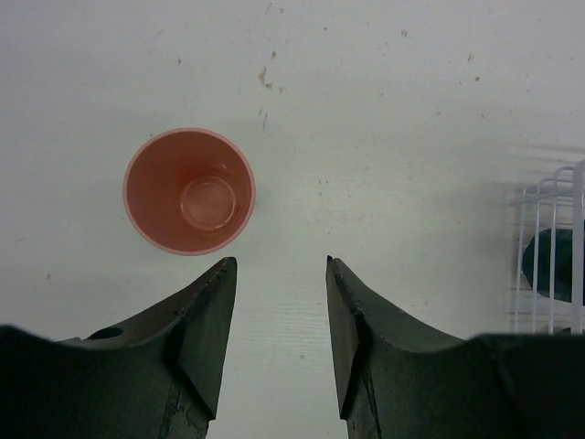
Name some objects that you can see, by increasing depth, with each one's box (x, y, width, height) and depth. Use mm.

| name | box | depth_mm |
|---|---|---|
| orange plastic cup | [123, 128, 132, 127] | 372 |
| white wire rack | [512, 160, 73, 174] | 452 |

